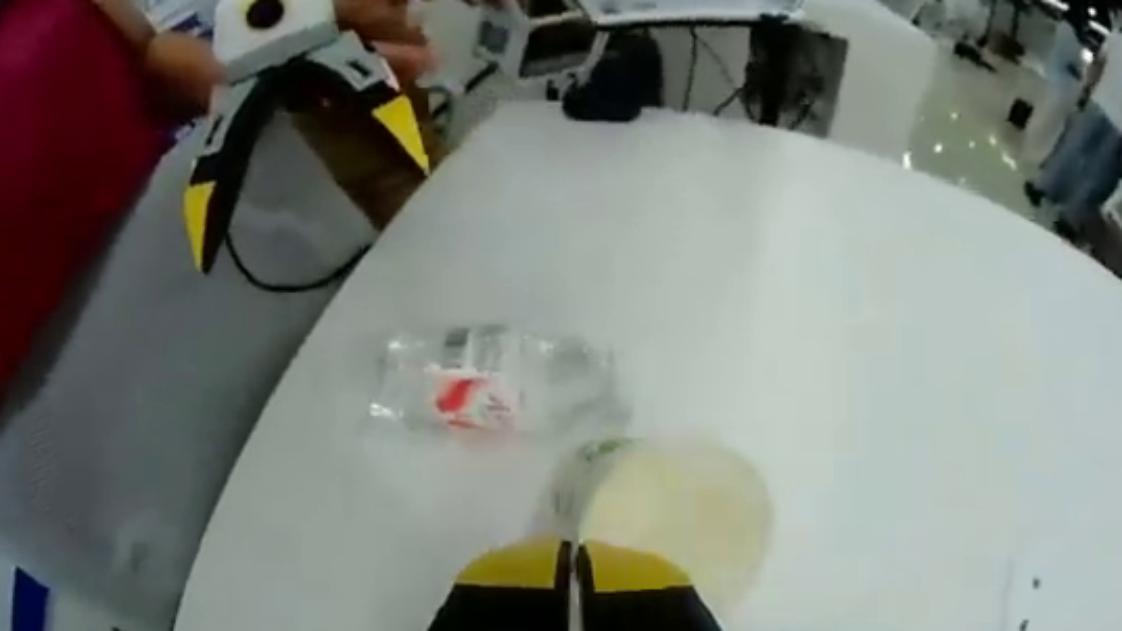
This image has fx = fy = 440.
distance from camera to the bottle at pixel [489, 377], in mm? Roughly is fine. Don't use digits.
two hundred twenty-five millimetres

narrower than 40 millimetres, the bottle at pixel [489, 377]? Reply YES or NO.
NO

